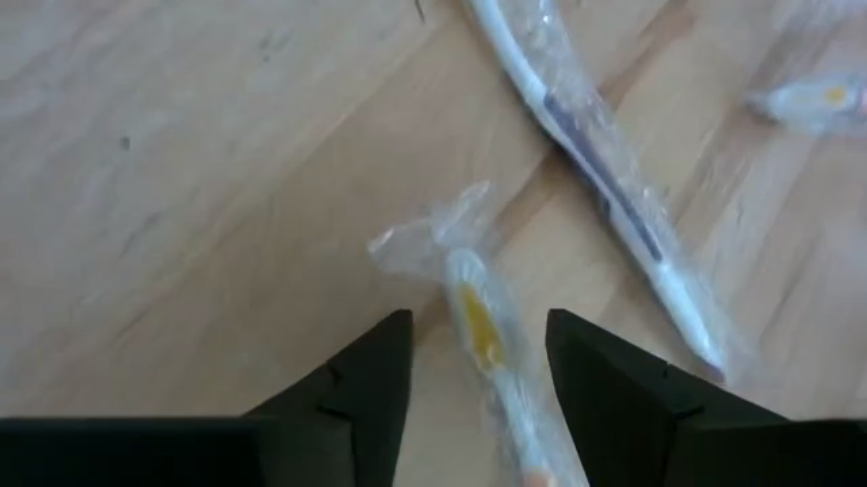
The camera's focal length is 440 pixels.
[INFO] the wrapped toothbrush located at (489, 337) distance (gripper tips) (meters): 0.009
